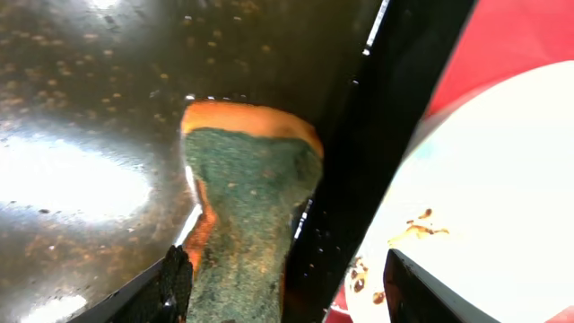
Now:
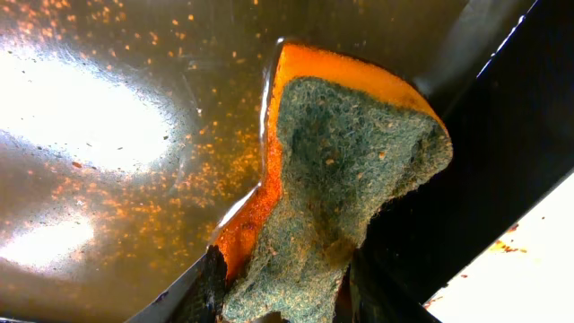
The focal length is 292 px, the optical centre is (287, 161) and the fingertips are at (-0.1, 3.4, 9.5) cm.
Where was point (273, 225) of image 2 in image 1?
[213, 242]
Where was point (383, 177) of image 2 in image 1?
[275, 190]
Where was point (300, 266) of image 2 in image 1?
[234, 271]
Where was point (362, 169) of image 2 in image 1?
[254, 186]
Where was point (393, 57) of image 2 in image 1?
[281, 96]
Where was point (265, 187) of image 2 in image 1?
[206, 213]
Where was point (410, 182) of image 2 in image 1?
[304, 190]
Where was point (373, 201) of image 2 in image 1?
[275, 209]
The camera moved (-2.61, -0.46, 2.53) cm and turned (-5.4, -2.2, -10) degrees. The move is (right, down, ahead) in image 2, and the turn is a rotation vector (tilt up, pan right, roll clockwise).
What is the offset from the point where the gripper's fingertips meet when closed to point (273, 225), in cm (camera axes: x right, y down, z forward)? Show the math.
Same point in image 1: (213, 242)
Lens distortion: small
Without the rotation = (213, 242) rotated by (5.4, 2.2, 10) degrees = (216, 200)
Parallax in x = 216 − 273 = -57 px
Pixels from centre = 216 − 287 = -71 px
Depth = (focal length × move right − pixels from centre × move ahead) ÷ parallax = (292 × (-2.61) − (-71) × 2.53) ÷ (-57) = (-762.12 − (-179.63)) ÷ (-57) = -582.49 ÷ (-57) = 10.2 cm
Right of the camera = (x − centre x) × depth ÷ focal length = (273 − 287) × 10.2 ÷ 292 = -0.5 cm
Down from the camera = (y − centre y) × depth ÷ focal length = (225 − 161) × 10.2 ÷ 292 = 2.2 cm
Offset = (right, down, depth) − fingertips = (-0.5, 2.2, 10.2) − (-0.1, 3.4, 9.5) = (-0.4, -1.2, 0.7) cm
Would the fingertips close on that exact spot? maybe
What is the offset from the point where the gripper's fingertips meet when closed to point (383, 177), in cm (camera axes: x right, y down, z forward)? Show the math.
Same point in image 1: (275, 190)
Lens distortion: small
Without the rotation = (275, 190) rotated by (5.4, 2.2, 10) degrees = (284, 161)
Parallax in x = 284 − 383 = -99 px
Pixels from centre = 284 − 287 = -3 px
Depth = (focal length × move right − pixels from centre × move ahead) ÷ parallax = (292 × (-2.61) − (-3) × 2.53) ÷ (-99) = (-762.12 − (-7.59)) ÷ (-99) = -754.53 ÷ (-99) = 7.6 cm
Right of the camera = (x − centre x) × depth ÷ focal length = (383 − 287) × 7.6 ÷ 292 = 2.5 cm
Down from the camera = (y − centre y) × depth ÷ focal length = (177 − 161) × 7.6 ÷ 292 = 0.4 cm
Offset = (right, down, depth) − fingertips = (2.5, 0.4, 7.6) − (-0.1, 3.4, 9.5) = (2.6, -3.0, -1.9) cm
Would the fingertips close on that exact spot? no
